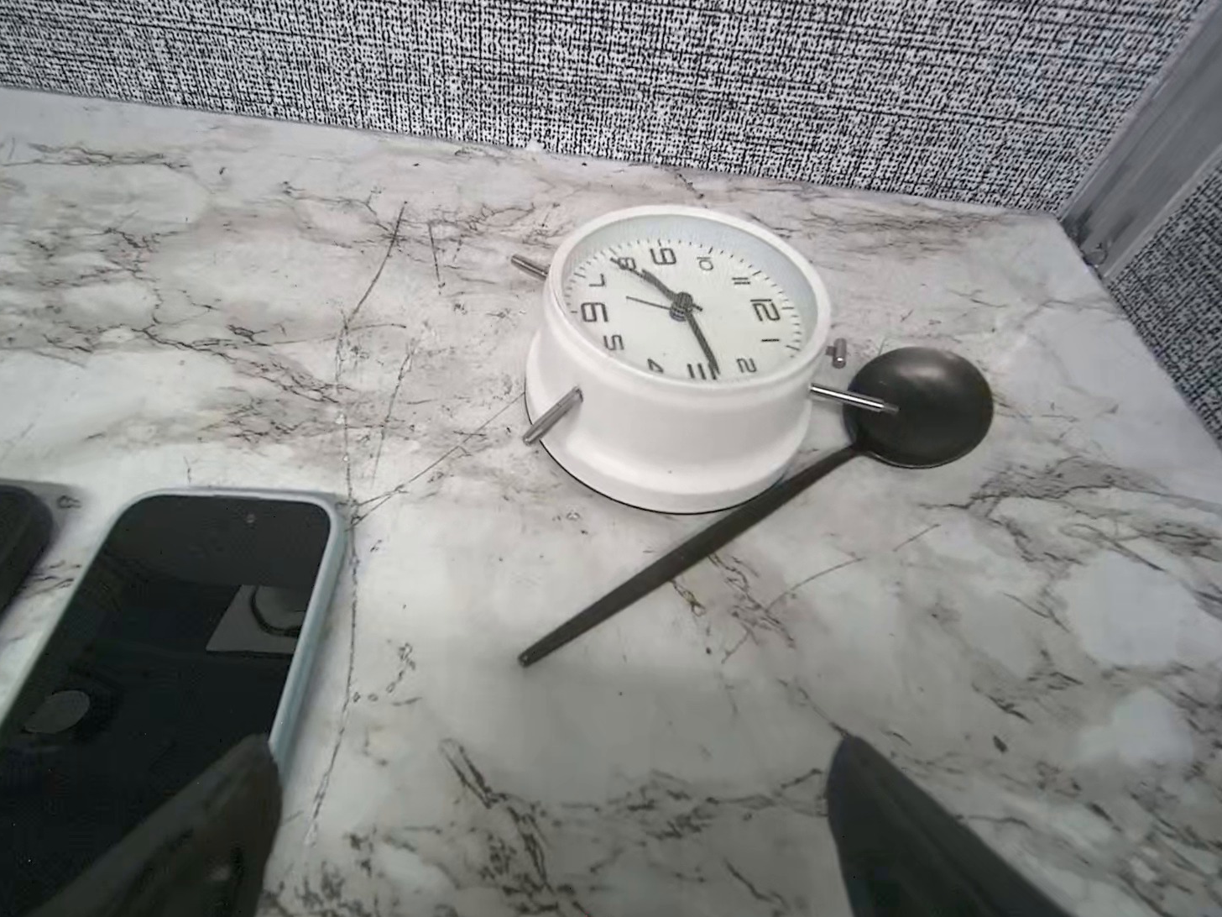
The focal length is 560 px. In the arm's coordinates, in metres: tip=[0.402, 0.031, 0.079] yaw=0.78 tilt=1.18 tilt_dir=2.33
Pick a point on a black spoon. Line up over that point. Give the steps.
Black spoon: at (689, 555)
Where the gripper would land: (538, 843)
Error right in the image ≈ 0.050 m
Error up in the image ≈ 0.077 m
Image right, in the arm's axes = (cos(yaw), sin(yaw)) = (cos(0.78), sin(0.78)) = (0.711, 0.703)
Image up, in the arm's axes = (-sin(yaw), cos(yaw)) = (-0.703, 0.711)
Move = error right · image right + error up · image up = 0.050 · (0.711, 0.703) + 0.077 · (-0.703, 0.711) = (-0.019, 0.090) m
Goal = tip + move = (0.402, 0.031) + (-0.019, 0.090) = (0.383, 0.121) m
Length of the move = √((-0.019)² + 0.090²) = 0.092 m
Lined up already (within 0.02 m)? 0.092 ≥ 0.02, so no
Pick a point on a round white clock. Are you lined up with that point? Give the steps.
Round white clock: at (681, 351)
Where the gripper would land: (538, 843)
Error right in the image ≈ 0.045 m
Error up in the image ≈ 0.120 m
Image right, in the arm's axes = (cos(yaw), sin(yaw)) = (cos(0.78), sin(0.78)) = (0.711, 0.703)
Image up, in the arm's axes = (-sin(yaw), cos(yaw)) = (-0.703, 0.711)
Move = error right · image right + error up · image up = 0.045 · (0.711, 0.703) + 0.120 · (-0.703, 0.711) = (-0.052, 0.117) m
Goal = tip + move = (0.402, 0.031) + (-0.052, 0.117) = (0.350, 0.148) m
Length of the move = √((-0.052)² + 0.117²) = 0.128 m
Lined up (within 0.02 m)? 0.128 ≥ 0.02, so no
